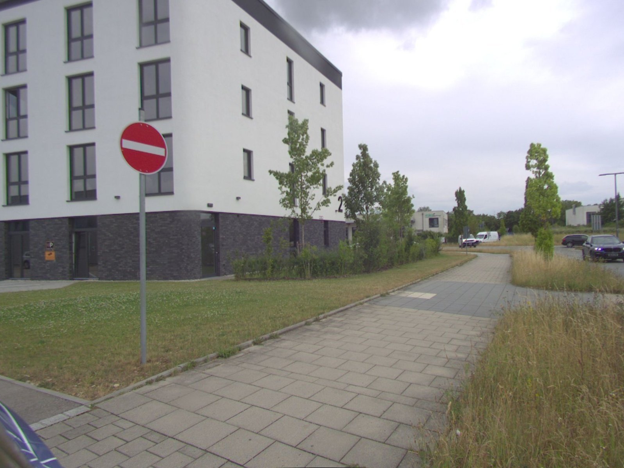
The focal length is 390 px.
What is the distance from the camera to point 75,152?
62.2ft

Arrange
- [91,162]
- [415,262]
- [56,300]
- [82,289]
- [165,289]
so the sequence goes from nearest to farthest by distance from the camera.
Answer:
[56,300] < [165,289] < [82,289] < [91,162] < [415,262]

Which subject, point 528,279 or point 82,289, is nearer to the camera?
point 528,279

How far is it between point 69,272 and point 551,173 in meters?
23.1

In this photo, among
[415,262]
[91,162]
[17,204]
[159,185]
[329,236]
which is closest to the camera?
[159,185]

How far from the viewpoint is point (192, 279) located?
54.6ft

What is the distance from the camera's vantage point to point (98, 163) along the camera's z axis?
18.0m

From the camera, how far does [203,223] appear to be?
57.3 ft

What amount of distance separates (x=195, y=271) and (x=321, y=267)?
19.1 ft

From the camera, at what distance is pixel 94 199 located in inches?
717

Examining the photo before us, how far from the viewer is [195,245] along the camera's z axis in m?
16.7

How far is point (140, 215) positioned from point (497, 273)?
621 inches

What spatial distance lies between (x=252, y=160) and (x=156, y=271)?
23.9ft

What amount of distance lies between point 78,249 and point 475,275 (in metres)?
18.1

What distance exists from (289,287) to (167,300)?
11.4ft

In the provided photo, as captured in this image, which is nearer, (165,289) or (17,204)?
(165,289)

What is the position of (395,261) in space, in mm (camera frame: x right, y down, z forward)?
(4362, 1369, 20176)

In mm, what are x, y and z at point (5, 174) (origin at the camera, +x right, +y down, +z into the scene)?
(-15262, -2868, 19961)

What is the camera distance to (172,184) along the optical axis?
17.2m

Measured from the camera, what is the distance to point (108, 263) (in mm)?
17726

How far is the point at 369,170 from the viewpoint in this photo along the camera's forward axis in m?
22.0

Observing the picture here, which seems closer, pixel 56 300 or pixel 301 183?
pixel 56 300

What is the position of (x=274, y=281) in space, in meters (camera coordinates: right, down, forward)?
(-1.32, 1.64, 13.91)
